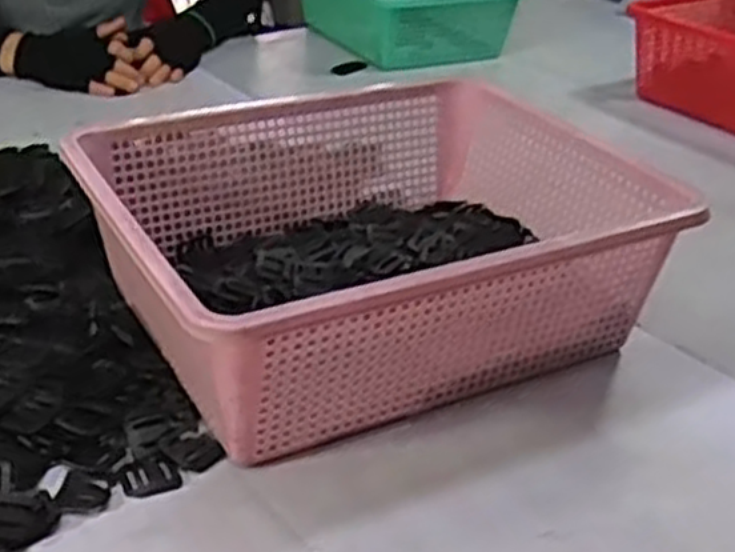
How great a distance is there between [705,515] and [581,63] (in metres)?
1.193

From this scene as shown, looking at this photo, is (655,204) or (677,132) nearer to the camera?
(655,204)

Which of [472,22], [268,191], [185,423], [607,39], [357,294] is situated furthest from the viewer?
[607,39]

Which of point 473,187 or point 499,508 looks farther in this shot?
point 473,187

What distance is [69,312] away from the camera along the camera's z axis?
70.6 cm

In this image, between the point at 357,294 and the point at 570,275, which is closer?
the point at 357,294

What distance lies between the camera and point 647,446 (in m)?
0.642

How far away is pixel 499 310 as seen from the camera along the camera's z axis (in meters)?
0.640

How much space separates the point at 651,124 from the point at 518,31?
22.42 inches

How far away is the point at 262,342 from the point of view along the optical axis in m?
0.536

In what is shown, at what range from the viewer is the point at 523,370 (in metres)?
0.697

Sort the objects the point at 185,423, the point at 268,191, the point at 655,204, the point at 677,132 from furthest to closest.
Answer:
the point at 677,132
the point at 268,191
the point at 655,204
the point at 185,423

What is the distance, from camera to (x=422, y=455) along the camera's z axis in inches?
25.16

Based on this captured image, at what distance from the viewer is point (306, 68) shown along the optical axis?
1463 millimetres

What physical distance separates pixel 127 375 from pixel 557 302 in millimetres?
291

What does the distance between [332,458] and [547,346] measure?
17.1 cm

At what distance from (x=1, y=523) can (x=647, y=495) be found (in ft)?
1.237

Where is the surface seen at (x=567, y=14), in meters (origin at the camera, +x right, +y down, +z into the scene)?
(0.332, -0.433, 1.652)

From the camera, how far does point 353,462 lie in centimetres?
63.1

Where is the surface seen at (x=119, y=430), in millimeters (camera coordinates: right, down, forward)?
(-157, 97, 621)

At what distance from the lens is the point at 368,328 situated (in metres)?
0.584

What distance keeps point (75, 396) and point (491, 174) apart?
0.412 m

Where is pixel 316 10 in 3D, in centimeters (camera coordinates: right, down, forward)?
(-7.5, -38.7, 143.8)
